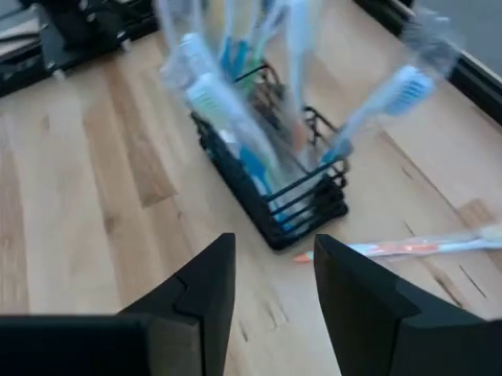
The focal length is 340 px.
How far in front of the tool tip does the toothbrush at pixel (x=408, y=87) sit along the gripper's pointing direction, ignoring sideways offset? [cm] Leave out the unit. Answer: 5.8
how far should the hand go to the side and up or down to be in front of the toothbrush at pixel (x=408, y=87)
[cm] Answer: 6.2 right, 4.6 up
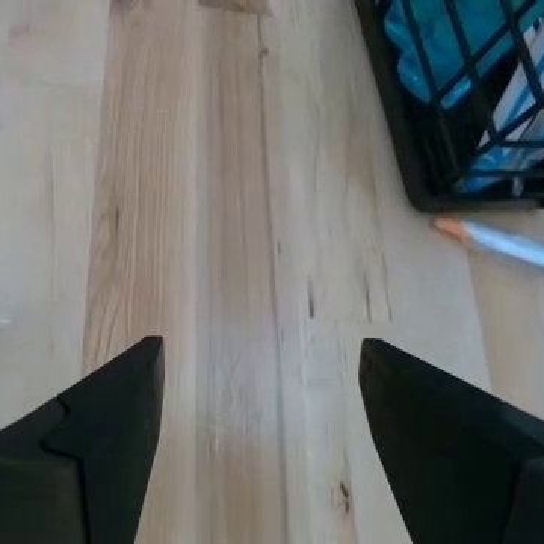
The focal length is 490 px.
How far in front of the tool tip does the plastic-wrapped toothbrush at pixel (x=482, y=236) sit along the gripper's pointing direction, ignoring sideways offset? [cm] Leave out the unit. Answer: 12.8
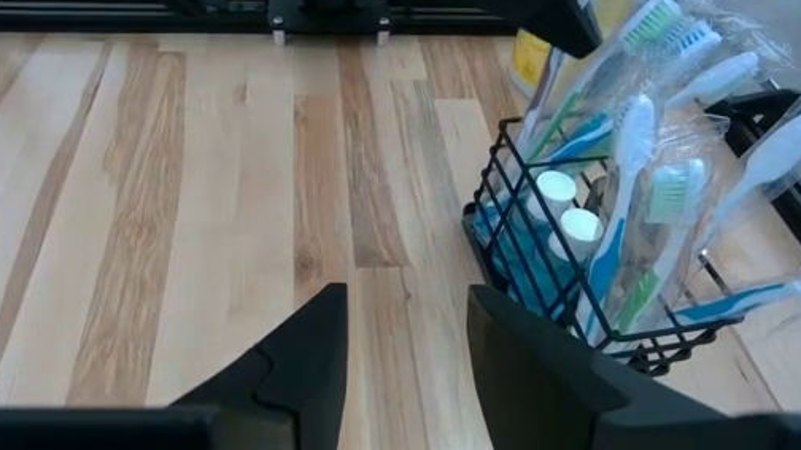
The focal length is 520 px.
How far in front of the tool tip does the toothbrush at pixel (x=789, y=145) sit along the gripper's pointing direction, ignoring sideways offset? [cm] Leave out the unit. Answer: 9.7
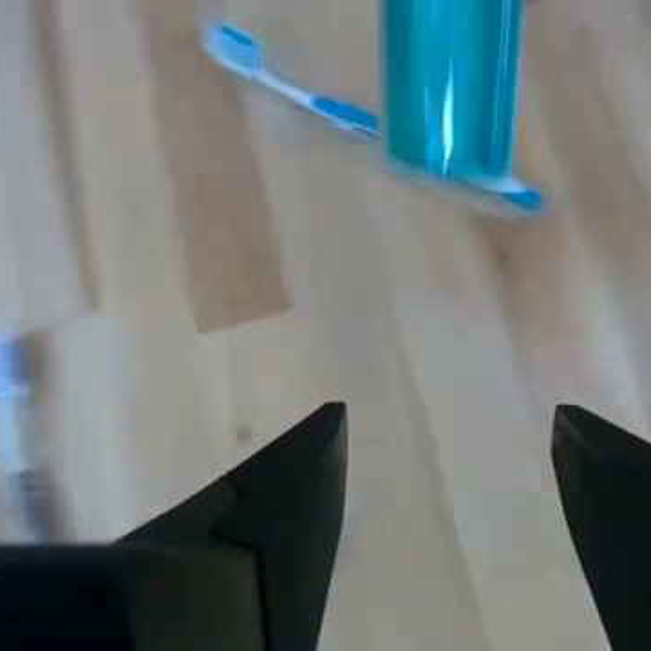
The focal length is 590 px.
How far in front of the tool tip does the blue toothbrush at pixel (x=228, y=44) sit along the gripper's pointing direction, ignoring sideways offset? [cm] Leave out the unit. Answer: 21.5
